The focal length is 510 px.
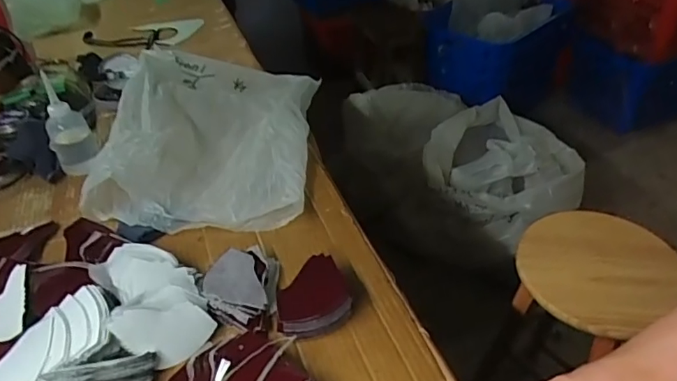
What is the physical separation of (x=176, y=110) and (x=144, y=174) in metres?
0.205

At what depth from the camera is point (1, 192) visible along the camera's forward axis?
0.852 metres

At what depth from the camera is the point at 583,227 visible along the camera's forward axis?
0.937 metres

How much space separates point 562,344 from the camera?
1.322 metres

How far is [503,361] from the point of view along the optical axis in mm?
1095

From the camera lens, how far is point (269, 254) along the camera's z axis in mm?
702

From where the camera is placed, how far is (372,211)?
1.593 m

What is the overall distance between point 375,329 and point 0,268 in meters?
0.491

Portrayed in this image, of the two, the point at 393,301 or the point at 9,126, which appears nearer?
the point at 393,301

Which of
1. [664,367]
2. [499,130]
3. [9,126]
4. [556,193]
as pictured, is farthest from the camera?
[499,130]

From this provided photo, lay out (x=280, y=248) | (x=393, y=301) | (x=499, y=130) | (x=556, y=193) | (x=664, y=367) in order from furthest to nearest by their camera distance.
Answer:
(x=499, y=130)
(x=556, y=193)
(x=280, y=248)
(x=393, y=301)
(x=664, y=367)

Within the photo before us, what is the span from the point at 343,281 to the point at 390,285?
6.1 centimetres

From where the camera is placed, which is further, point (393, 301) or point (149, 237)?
point (149, 237)

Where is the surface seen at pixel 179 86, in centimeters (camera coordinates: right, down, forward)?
(-29.8, -19.6, 96.9)

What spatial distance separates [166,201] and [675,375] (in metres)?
0.658

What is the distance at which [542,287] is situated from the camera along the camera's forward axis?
2.796ft

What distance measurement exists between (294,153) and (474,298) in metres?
0.824

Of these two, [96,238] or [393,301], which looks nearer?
[393,301]

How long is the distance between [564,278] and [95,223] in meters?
0.759

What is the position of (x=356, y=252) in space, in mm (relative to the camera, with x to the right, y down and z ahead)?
(25, 83, 690)

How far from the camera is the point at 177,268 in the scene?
638mm

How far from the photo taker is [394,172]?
1.658 m

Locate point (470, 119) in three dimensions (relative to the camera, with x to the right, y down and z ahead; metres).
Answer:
(0.471, -0.254, 1.818)
